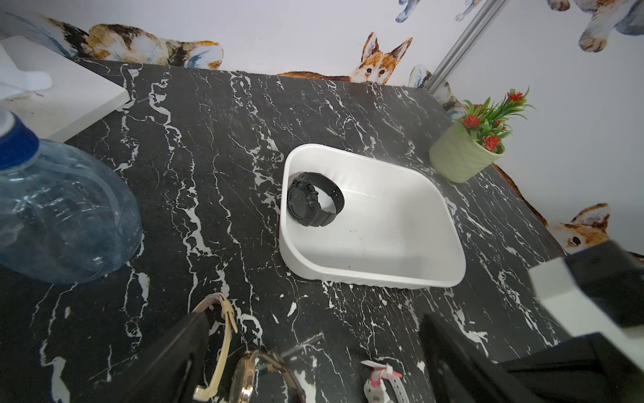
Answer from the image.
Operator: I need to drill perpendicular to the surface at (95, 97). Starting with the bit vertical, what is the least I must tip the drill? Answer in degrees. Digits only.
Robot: 3
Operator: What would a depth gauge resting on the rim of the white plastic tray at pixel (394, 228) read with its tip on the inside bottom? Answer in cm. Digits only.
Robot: 6.3
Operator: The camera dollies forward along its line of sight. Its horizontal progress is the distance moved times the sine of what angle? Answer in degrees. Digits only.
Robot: 39
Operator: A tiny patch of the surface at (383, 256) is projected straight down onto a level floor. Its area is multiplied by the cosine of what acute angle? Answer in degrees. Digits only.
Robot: 2
